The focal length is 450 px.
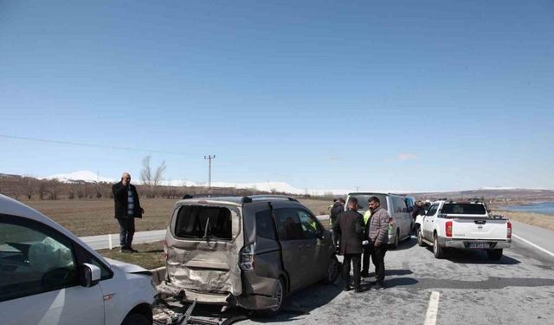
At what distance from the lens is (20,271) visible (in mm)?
3525

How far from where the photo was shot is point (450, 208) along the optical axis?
48.8 ft

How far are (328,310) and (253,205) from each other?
210 cm

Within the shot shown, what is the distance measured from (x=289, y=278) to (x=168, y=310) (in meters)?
1.98

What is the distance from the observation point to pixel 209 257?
664 cm

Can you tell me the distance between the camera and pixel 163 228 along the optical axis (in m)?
22.1

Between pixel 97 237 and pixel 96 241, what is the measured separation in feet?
5.84

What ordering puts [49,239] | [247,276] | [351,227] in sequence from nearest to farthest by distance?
[49,239] → [247,276] → [351,227]

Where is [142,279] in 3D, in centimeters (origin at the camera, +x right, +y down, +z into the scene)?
(-139, 120, 461)

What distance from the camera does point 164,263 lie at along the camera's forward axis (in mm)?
10016

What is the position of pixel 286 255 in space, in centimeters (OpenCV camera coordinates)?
(16, 150, 725)

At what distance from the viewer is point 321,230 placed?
8.90 meters

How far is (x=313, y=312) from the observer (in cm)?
707

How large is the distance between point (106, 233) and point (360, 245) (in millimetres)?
12811

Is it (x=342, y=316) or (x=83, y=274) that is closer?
(x=83, y=274)

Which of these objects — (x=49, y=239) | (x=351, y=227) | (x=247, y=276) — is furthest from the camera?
(x=351, y=227)

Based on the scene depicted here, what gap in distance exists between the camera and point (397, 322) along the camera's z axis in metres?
6.48

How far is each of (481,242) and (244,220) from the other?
844 cm

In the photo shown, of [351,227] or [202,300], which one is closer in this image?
[202,300]

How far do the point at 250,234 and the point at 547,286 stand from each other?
22.1 ft

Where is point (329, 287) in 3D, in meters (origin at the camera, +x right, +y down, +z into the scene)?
(1.06, 2.52, 9.05)

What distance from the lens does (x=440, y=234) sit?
12.8m

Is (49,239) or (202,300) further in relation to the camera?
(202,300)
